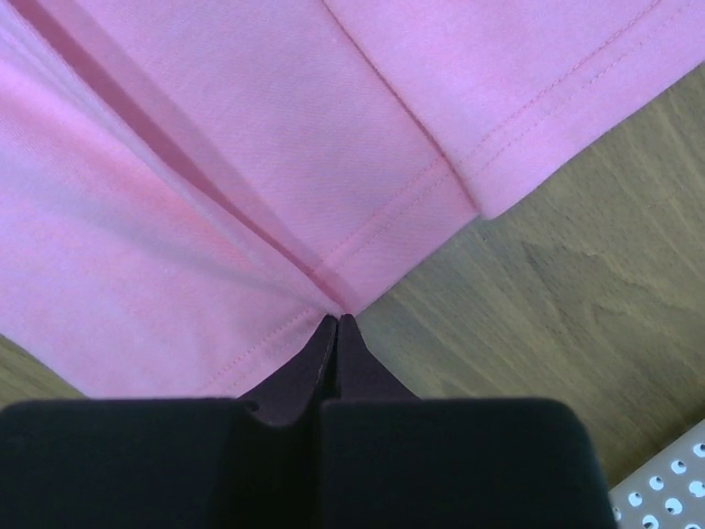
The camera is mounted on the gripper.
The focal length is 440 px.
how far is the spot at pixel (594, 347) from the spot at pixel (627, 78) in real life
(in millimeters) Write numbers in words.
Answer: one hundred two millimetres
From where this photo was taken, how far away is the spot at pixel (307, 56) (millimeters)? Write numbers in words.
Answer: one hundred twenty-nine millimetres
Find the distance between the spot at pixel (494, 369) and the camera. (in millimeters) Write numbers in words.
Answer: one hundred seventy-six millimetres
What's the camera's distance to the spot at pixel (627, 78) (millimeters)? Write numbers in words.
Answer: one hundred thirty-one millimetres
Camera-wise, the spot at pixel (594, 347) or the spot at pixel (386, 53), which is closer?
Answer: the spot at pixel (386, 53)
